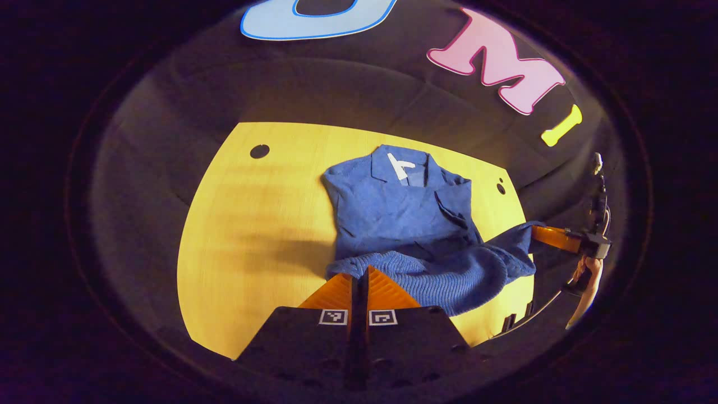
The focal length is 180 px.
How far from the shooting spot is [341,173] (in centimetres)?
40.6

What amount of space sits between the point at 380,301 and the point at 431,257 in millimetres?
296

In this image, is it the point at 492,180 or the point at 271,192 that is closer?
the point at 271,192

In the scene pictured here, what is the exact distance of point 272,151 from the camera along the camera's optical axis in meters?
0.424

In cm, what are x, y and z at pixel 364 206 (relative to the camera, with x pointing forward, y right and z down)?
(38.2, 1.3, -0.2)

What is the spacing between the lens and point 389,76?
284 millimetres

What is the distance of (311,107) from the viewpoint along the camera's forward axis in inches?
15.63

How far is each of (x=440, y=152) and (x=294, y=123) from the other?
48.1 centimetres

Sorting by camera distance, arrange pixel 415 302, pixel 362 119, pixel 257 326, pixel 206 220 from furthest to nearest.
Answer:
pixel 362 119 > pixel 206 220 > pixel 257 326 > pixel 415 302

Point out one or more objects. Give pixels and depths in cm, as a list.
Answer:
- collar (380, 165): 44.5 cm

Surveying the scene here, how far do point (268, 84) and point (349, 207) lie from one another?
1.294 ft

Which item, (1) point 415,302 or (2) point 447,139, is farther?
(2) point 447,139

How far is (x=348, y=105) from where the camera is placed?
0.398 meters

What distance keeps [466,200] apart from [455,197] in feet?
0.129

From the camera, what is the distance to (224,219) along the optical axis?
0.318 meters

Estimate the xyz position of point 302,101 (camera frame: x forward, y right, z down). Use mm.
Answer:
(372, -145, -309)

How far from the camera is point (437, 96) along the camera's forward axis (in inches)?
13.22

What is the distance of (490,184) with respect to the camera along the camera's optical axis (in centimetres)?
52.6
